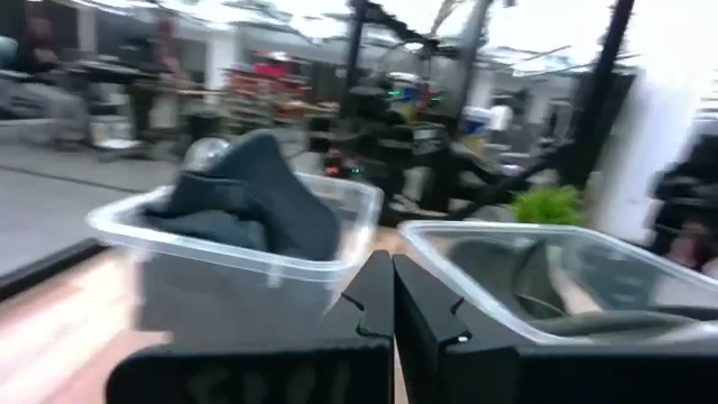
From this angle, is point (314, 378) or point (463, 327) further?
point (463, 327)

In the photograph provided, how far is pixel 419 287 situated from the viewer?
81 mm

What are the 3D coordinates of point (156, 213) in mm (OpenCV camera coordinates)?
(-171, 7, 300)

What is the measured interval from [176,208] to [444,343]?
29.1 cm

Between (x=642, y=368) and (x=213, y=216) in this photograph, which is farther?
(x=213, y=216)

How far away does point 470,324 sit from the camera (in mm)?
65

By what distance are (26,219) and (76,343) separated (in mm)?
2626

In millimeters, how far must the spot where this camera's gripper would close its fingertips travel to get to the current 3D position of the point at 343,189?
368

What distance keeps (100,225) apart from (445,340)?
292mm

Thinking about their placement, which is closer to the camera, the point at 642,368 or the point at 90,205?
the point at 642,368

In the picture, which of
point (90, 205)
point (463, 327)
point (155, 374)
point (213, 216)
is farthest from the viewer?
point (90, 205)

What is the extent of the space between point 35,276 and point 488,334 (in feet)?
1.660

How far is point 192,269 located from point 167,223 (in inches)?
2.14

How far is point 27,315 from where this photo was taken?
34.4 cm

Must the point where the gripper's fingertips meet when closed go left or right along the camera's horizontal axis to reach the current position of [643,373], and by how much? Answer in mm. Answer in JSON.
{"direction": "right", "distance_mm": 18}

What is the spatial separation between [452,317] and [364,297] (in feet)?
0.060

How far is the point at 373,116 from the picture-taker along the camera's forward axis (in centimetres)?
60.4

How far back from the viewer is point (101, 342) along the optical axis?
326 mm

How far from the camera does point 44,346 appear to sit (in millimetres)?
313

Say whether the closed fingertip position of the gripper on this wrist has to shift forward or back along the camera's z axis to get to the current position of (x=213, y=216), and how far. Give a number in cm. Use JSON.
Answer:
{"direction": "forward", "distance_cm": 19.0}

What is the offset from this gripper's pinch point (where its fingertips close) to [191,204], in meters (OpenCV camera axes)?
(-0.152, -0.020, 0.191)

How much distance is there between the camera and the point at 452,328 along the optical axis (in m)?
0.063

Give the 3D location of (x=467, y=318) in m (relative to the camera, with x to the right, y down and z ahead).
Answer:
(0.019, 0.021, 0.067)

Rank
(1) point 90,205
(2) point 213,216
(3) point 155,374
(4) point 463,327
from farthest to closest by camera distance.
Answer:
1. (1) point 90,205
2. (2) point 213,216
3. (4) point 463,327
4. (3) point 155,374

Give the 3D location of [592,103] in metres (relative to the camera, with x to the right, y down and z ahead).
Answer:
(0.415, -0.183, 0.647)

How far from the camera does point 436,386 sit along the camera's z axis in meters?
0.064

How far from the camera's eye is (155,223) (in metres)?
0.295
